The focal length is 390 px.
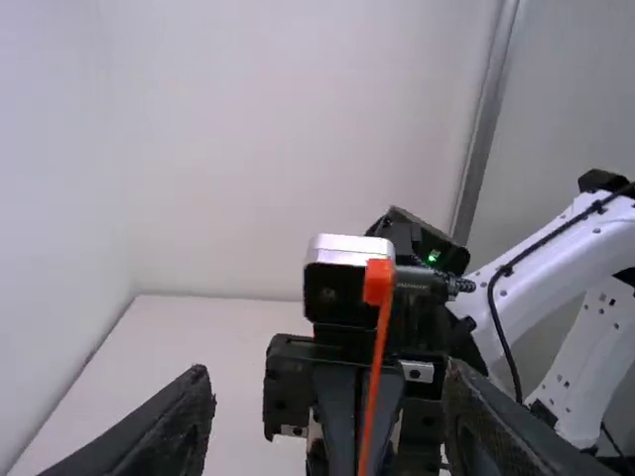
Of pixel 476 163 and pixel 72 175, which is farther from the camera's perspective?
pixel 476 163

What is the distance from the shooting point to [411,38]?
0.797 m

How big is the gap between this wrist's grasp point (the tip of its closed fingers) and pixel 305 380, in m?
0.115

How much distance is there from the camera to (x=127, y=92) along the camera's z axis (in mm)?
805

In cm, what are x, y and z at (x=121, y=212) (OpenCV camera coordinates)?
(-48.2, -6.8, 90.7)

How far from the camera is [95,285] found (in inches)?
31.48

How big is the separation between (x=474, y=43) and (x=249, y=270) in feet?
2.389

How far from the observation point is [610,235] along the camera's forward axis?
317 mm

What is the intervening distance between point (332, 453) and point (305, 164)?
2.558ft

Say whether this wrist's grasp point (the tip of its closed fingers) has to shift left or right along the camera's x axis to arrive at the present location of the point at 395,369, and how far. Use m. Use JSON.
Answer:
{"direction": "right", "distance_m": 0.034}

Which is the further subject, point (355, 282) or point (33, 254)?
point (33, 254)

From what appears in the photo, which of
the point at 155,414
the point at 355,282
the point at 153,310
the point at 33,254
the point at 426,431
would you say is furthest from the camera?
the point at 153,310

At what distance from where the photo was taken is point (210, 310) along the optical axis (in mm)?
949

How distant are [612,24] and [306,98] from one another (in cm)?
63.5

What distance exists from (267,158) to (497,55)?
0.526 m

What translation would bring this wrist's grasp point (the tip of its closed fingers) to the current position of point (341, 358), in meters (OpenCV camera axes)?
(0.008, 0.026, 0.106)

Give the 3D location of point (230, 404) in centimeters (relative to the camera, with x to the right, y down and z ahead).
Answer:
(-16.9, 28.8, 68.4)

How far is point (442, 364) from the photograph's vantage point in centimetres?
21.1

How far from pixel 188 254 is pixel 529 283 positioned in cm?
82.0

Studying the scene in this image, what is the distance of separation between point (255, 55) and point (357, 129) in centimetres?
26.4

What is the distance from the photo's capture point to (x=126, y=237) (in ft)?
3.077

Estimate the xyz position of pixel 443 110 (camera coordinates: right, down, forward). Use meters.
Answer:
(0.261, -0.293, 0.860)

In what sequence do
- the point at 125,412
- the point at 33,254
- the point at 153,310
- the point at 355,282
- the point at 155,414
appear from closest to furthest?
the point at 155,414, the point at 355,282, the point at 33,254, the point at 125,412, the point at 153,310

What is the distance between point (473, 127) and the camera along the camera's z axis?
84.8cm

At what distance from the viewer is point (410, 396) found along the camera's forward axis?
0.689ft

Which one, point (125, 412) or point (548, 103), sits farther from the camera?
point (548, 103)

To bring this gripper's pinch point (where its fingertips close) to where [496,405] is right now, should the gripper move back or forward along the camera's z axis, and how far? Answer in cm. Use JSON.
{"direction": "back", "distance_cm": 2.5}
